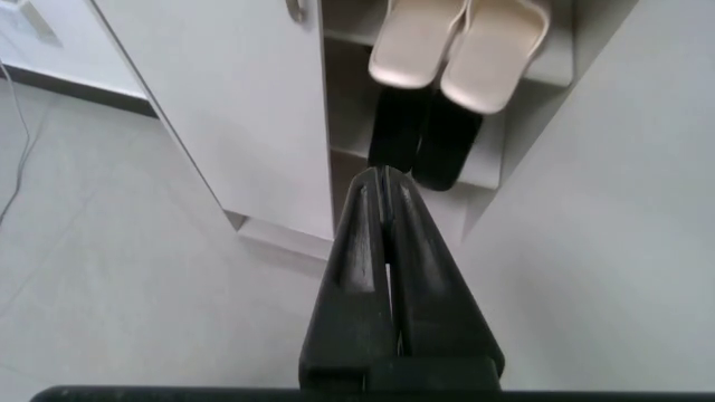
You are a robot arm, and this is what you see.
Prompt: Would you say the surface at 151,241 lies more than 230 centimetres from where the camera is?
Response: no

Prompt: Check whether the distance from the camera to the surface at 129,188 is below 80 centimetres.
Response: no

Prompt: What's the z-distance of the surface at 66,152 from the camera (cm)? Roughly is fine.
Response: about 115 centimetres

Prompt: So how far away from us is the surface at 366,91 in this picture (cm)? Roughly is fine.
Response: about 72 centimetres

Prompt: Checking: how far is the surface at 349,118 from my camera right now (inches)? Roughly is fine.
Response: about 28 inches

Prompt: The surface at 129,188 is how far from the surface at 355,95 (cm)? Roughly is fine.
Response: about 79 centimetres

